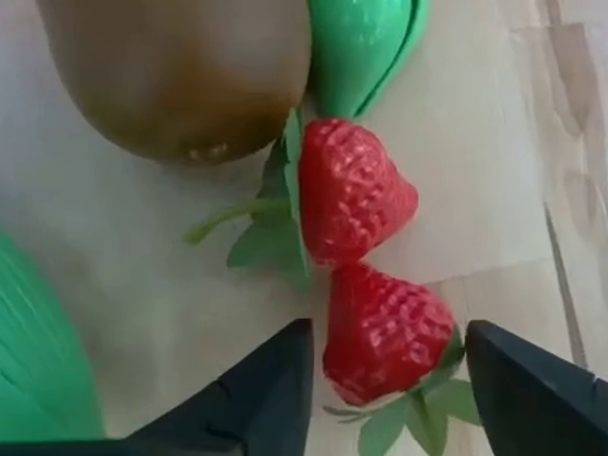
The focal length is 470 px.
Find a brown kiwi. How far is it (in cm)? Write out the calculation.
Position in the image: (180, 65)
Opposite edges: (62, 83), (304, 83)
Span in pixels = 304 - 62 = 242 px
Actual span ≈ 4.4 cm
Depth = focal length · actual span / span in pixels = 470 · 4.4 / 242 = 8.5 cm
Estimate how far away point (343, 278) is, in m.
0.107
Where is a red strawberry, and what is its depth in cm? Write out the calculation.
Position in the image: (387, 345)
Opposite edges: (327, 330), (448, 343)
Span in pixels = √((448 - 327)² + (343 - 330)²) = 122 px
Actual span ≈ 2.6 cm
Depth = focal length · actual span / span in pixels = 470 · 2.6 / 122 = 10.0 cm
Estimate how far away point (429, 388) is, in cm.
10.8
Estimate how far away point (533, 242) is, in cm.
12.7
